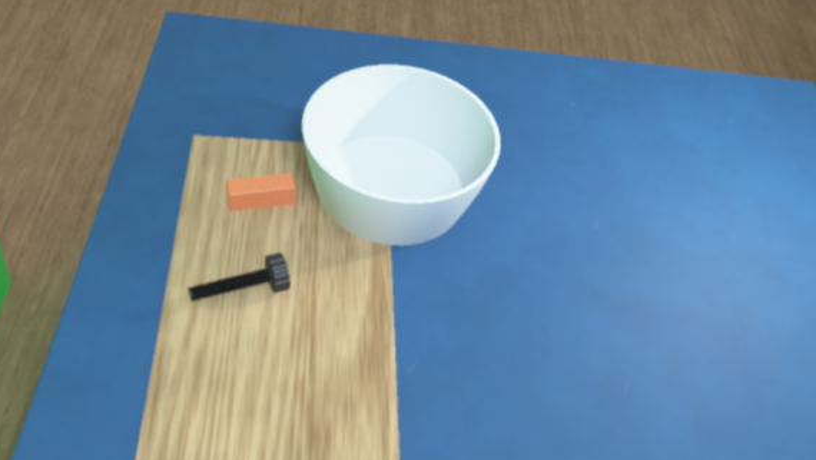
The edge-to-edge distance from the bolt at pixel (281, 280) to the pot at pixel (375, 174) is 8 cm.
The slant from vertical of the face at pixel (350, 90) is 11 deg.
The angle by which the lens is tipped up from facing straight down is 41 deg.
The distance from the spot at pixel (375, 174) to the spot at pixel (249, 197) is 15 cm.
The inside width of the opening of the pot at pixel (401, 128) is 20 cm.
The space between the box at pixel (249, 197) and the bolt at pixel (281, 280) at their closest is 8 cm.
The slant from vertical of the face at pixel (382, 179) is 90 deg.
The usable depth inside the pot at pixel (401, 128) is 9 cm.
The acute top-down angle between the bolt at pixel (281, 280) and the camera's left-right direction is 24 deg.
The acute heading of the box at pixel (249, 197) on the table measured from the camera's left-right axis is 16 deg.
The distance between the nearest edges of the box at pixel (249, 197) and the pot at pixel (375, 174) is 2 cm.
